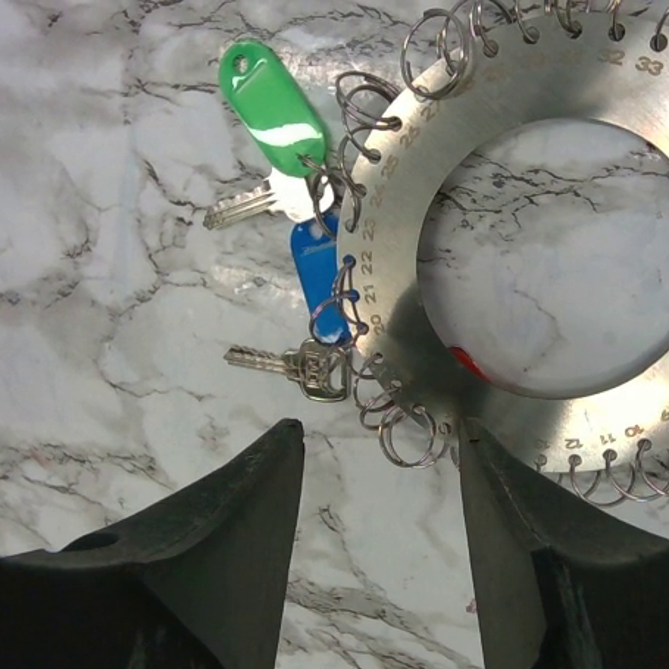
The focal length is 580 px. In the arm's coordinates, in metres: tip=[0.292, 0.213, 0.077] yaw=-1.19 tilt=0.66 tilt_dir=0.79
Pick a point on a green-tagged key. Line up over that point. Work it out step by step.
Green-tagged key: pixel (266, 96)
Where the gripper would land: (431, 372)
Gap right in the picture ≈ -0.056 m
Gap up in the picture ≈ 0.091 m
Picture right, in the arm's axes = (cos(yaw), sin(yaw)) = (cos(-1.19), sin(-1.19)) = (0.372, -0.928)
Picture up, in the arm's axes = (-sin(yaw), cos(yaw)) = (0.928, 0.372)
Move = gap right · picture right + gap up · picture up = -0.056 · (0.372, -0.928) + 0.091 · (0.928, 0.372) = (0.064, 0.086) m
Goal = tip + move = (0.292, 0.213) + (0.064, 0.086) = (0.356, 0.299) m
Length of the move = √(0.064² + 0.086²) = 0.107 m
Lined up before the move (within 0.02 m)? 0.107 ≥ 0.02, so no
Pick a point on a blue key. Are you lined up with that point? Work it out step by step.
Blue key: pixel (312, 246)
Where the gripper would land: (431, 372)
Gap right in the picture ≈ -0.044 m
Gap up in the picture ≈ 0.043 m
Picture right, in the arm's axes = (cos(yaw), sin(yaw)) = (cos(-1.19), sin(-1.19)) = (0.372, -0.928)
Picture up, in the arm's axes = (-sin(yaw), cos(yaw)) = (0.928, 0.372)
Move = gap right · picture right + gap up · picture up = -0.044 · (0.372, -0.928) + 0.043 · (0.928, 0.372) = (0.024, 0.057) m
Goal = tip + move = (0.292, 0.213) + (0.024, 0.057) = (0.316, 0.270) m
Length of the move = √(0.024² + 0.057²) = 0.062 m
Lined up (within 0.02 m)? 0.062 ≥ 0.02, so no
